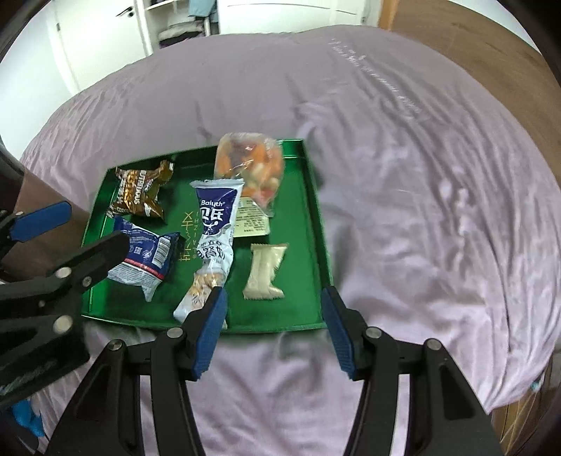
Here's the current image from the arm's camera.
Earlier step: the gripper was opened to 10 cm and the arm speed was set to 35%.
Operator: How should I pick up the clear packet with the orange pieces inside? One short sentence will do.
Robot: Grip it gently by an edge so you don't crush what's inside.
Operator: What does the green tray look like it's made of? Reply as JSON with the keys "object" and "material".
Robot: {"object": "green tray", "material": "plastic"}
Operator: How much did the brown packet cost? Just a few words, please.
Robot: Can't tell from the photo.
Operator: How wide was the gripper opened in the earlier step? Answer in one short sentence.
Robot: The gripper was opened to 10 cm.
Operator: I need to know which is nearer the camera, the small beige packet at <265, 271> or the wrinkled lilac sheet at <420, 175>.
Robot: The small beige packet
